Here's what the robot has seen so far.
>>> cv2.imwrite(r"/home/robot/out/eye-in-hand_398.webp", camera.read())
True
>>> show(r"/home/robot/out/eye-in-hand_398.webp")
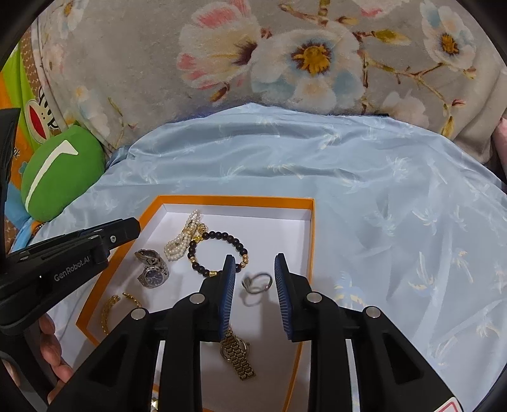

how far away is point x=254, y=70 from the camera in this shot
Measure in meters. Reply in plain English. Somewhere near 0.296 m.
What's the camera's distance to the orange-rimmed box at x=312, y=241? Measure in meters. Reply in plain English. About 0.160 m.
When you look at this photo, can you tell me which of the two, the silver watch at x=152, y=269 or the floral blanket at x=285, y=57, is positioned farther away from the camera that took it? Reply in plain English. The floral blanket is more distant.
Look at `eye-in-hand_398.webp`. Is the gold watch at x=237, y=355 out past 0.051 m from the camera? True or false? True.
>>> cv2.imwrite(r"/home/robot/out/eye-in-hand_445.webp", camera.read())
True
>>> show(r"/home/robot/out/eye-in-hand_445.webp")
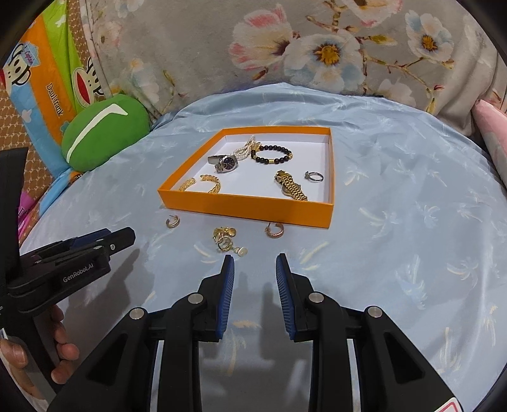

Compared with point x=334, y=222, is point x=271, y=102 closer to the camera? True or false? False.
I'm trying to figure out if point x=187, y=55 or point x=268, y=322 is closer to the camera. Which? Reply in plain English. Point x=268, y=322 is nearer the lens.
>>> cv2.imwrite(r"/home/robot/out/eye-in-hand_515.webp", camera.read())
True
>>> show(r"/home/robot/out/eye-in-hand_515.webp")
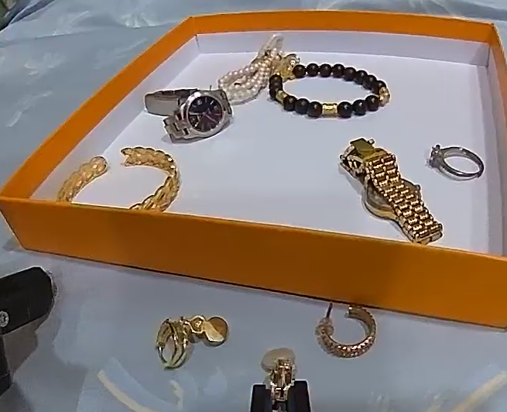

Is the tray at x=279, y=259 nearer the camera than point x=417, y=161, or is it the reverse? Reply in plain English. Closer: the tray at x=279, y=259
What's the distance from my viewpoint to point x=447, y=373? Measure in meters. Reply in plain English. It's 0.129 m away.
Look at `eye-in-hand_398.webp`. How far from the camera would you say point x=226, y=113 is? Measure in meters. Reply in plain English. Somewhere near 0.321 m.
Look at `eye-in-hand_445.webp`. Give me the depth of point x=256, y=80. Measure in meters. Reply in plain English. Looks like 0.467 m.
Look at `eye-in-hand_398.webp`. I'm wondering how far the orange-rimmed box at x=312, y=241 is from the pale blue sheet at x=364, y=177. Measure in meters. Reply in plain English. Roughly 0.149 m.
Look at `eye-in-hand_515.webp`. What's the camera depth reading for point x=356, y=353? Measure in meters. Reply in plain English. It's 0.139 m away.
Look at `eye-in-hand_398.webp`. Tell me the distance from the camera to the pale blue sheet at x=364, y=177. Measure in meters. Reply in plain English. 0.239 m.
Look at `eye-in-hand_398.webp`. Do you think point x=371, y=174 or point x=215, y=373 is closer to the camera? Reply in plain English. Point x=215, y=373 is closest.
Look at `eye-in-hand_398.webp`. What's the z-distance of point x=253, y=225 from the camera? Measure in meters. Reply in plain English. Its depth is about 0.225 m.
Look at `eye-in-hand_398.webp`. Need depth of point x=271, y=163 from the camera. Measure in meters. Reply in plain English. Maybe 0.286 m.
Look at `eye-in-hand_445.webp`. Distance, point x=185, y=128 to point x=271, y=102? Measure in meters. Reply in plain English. My estimate is 0.244 m.
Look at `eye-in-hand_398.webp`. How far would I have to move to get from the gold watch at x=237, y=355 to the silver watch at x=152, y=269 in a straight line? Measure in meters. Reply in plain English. About 0.117 m apart.
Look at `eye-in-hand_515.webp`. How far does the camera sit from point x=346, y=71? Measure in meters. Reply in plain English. It's roughly 0.275 m from the lens.
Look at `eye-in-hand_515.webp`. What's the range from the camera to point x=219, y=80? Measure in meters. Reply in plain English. It's 0.274 m away.
